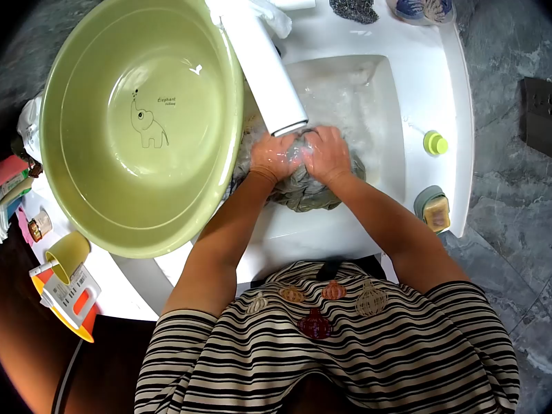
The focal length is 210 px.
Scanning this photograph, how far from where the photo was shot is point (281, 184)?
0.483 m

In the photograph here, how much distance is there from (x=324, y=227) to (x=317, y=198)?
0.066m

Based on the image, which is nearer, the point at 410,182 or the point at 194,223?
the point at 194,223

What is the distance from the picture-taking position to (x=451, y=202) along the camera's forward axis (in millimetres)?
428

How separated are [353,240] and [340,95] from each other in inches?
13.21

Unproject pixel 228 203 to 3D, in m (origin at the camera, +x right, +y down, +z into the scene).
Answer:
(-0.088, -0.006, 0.389)

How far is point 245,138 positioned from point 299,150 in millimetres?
116

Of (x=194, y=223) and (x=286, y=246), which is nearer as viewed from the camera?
(x=194, y=223)

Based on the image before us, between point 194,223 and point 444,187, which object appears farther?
point 444,187

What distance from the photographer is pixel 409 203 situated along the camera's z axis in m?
0.414

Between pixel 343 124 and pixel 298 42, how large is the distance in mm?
211

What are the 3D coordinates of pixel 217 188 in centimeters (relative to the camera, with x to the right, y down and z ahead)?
(-6.6, -2.1, 23.3)

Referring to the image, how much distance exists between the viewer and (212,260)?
0.278m

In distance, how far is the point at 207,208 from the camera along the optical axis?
24.5 centimetres

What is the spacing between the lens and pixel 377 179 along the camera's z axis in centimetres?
50.0

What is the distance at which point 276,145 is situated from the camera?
0.424 meters

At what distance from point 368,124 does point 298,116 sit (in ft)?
1.208

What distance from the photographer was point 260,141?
43.2 cm

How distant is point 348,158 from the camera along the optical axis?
0.435 m

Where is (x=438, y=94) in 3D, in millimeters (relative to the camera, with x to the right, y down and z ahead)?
(343, -246, 307)

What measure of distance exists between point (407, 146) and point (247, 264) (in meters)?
0.447
